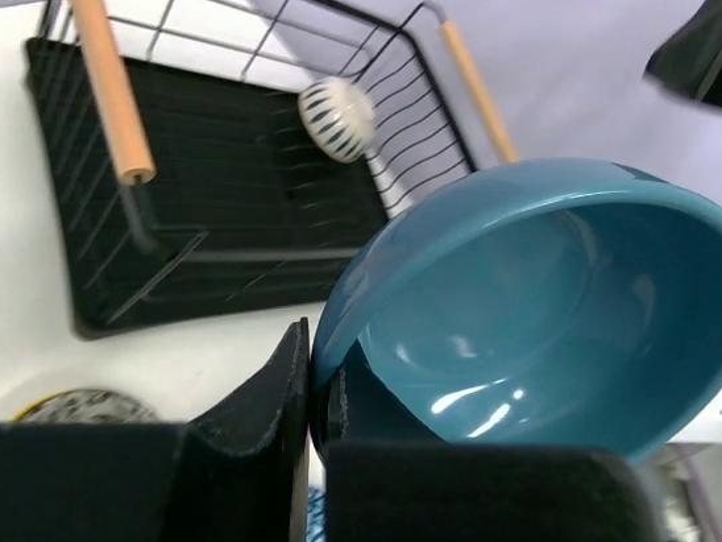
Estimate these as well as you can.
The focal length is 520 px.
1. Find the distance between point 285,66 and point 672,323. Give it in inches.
approx. 28.4 inches
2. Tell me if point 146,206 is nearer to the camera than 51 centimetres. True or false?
true
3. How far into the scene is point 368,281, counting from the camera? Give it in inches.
approx. 4.2 inches
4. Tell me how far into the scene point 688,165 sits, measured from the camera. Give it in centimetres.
approx. 68.2 centimetres
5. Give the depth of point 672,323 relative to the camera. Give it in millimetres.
approx. 154 millimetres
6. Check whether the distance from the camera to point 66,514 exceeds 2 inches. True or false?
false
